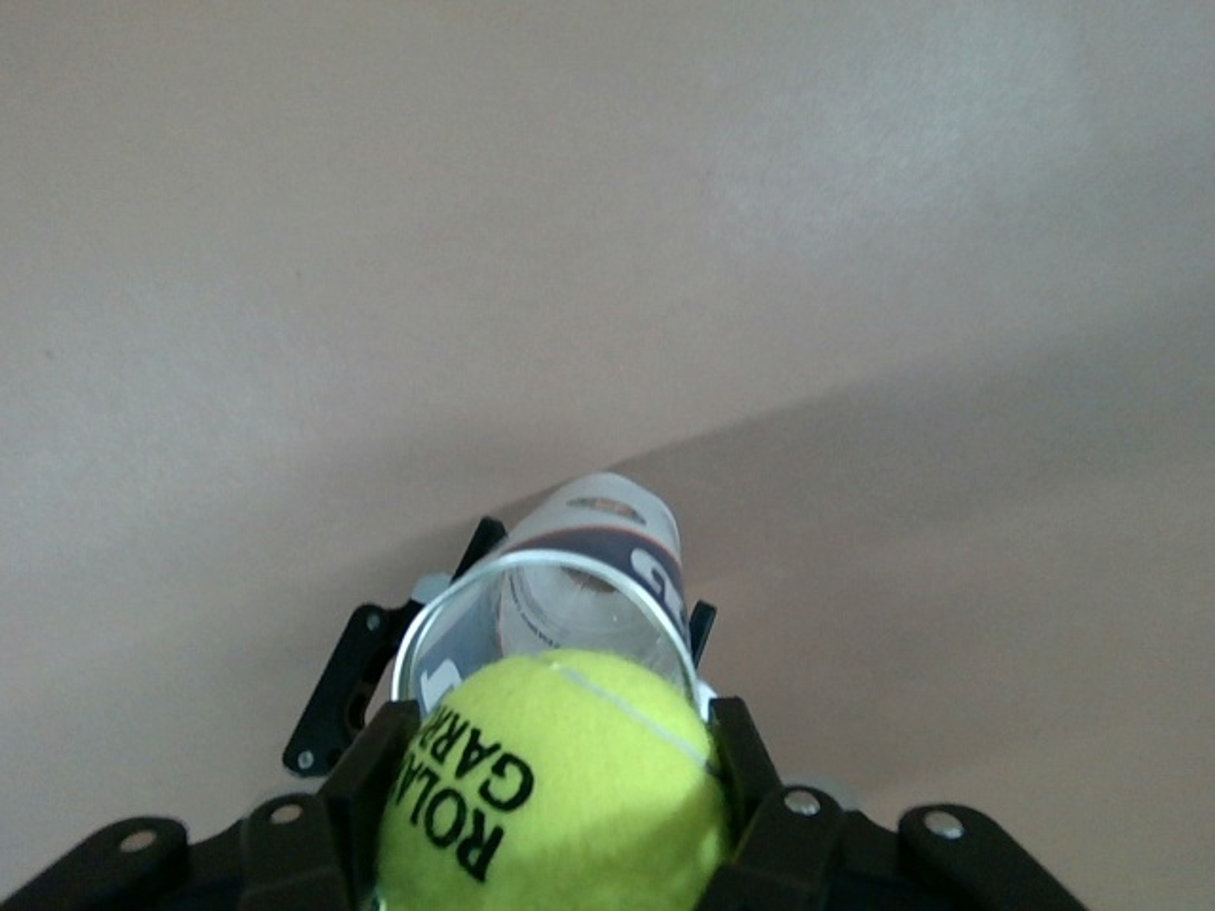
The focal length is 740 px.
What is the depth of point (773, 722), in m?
0.400
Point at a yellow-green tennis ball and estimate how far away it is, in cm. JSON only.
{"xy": [559, 786], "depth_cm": 10.8}
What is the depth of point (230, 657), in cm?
40.9
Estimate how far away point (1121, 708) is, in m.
0.388
